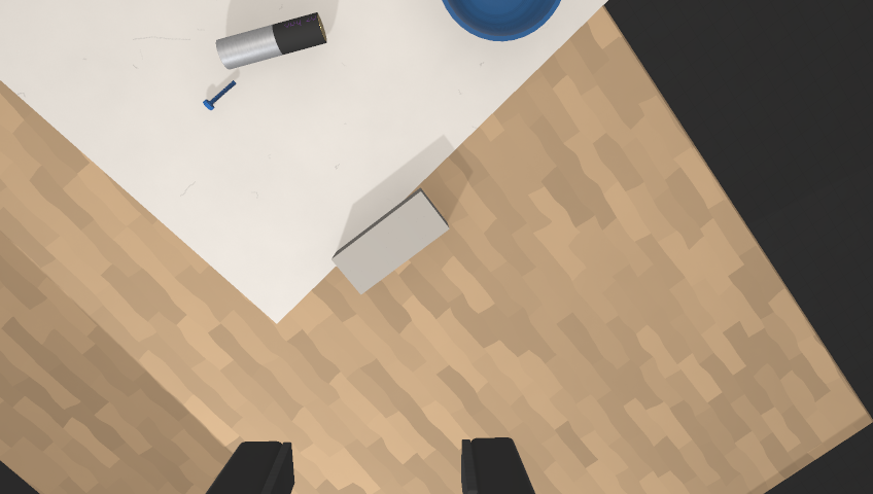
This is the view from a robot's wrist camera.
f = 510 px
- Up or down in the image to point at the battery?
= up
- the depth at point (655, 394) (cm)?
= 39.7
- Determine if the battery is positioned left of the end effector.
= Yes
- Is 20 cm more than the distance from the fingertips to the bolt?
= No
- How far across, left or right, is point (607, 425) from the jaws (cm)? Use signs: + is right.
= 15.5
